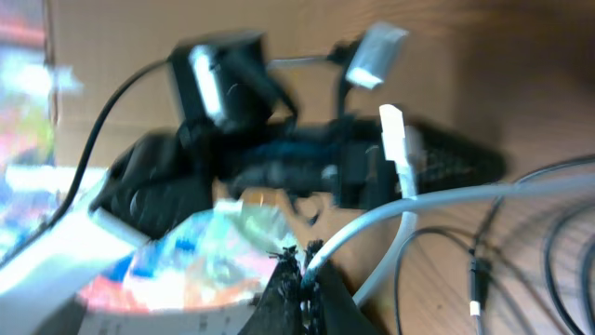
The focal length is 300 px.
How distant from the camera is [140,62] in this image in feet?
2.41

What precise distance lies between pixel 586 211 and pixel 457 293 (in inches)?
5.40

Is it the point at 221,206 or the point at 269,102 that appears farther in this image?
the point at 221,206

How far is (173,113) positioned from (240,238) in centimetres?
47.4

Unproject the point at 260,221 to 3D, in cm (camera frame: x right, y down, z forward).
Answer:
(-11.5, 18.5, 102.1)

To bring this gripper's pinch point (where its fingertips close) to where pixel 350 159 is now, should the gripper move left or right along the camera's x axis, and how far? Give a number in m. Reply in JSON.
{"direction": "right", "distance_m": 0.036}

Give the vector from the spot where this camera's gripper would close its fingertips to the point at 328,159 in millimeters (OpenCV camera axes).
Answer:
(24, -40, 118)

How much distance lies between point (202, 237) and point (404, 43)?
84.2cm

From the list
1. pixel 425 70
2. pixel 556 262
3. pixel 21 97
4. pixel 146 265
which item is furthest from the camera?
pixel 146 265

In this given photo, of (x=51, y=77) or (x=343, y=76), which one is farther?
(x=51, y=77)

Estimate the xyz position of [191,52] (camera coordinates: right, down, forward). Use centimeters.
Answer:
(-6.6, -7.2, 19.2)

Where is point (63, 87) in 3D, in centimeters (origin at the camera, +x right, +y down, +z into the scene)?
(-54.7, -18.8, 70.7)

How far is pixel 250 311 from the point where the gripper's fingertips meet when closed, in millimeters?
344

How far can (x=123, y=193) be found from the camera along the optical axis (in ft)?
0.68

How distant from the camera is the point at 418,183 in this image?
185mm

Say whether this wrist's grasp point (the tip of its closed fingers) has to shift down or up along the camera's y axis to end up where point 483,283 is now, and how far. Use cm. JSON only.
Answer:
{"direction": "down", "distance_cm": 7.0}

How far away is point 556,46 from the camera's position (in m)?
0.23

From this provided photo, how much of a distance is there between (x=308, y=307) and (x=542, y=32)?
0.951 feet

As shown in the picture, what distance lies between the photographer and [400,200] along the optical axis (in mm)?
171

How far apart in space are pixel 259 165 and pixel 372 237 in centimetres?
27.8

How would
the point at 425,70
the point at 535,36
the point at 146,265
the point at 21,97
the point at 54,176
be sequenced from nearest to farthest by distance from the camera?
the point at 535,36, the point at 425,70, the point at 21,97, the point at 54,176, the point at 146,265

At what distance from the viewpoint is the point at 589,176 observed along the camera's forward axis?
201 mm

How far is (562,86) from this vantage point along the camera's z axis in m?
0.22

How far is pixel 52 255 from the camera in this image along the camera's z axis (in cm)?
22.4

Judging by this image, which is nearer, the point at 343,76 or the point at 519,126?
the point at 343,76

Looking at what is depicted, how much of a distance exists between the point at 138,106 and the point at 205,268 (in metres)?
0.57

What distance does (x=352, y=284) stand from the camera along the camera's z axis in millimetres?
486
